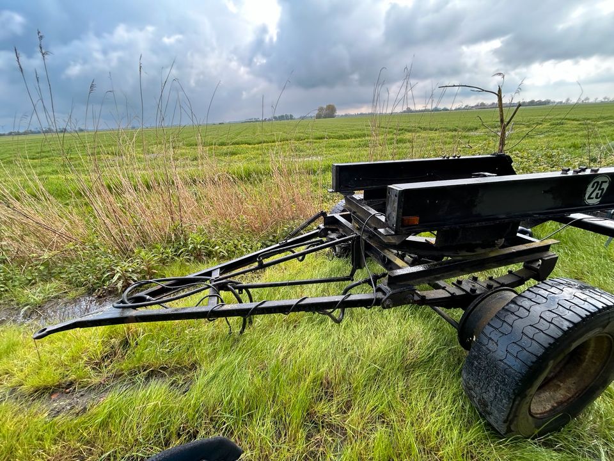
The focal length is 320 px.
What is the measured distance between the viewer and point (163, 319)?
170cm

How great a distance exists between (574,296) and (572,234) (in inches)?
120

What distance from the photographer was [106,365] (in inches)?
92.0

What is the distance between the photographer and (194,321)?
2676mm

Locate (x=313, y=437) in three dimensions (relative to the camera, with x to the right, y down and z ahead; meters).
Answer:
(0.03, 1.11, 1.75)

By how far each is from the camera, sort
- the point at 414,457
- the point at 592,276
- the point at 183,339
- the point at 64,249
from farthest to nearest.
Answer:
the point at 64,249, the point at 592,276, the point at 183,339, the point at 414,457

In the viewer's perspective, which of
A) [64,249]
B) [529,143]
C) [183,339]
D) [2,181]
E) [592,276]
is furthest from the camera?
[529,143]

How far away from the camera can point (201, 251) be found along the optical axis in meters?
4.14

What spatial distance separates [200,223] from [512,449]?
4004 mm

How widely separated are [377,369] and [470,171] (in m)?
1.80

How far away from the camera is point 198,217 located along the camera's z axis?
15.4 feet

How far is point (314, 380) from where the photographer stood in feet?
6.70

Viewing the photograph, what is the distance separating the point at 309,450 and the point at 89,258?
343 cm

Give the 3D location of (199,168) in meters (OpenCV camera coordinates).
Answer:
(-1.66, -0.96, 5.01)

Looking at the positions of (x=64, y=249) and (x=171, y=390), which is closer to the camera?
(x=171, y=390)

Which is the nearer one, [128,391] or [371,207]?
[128,391]

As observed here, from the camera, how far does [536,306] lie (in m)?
1.57

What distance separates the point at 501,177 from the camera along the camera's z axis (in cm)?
156

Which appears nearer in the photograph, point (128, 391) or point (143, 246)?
point (128, 391)

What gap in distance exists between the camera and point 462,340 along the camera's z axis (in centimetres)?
198

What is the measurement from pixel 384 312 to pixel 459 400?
0.87 m

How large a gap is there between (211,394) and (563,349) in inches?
73.0

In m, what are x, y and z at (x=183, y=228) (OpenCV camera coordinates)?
(-1.65, -0.02, 4.36)
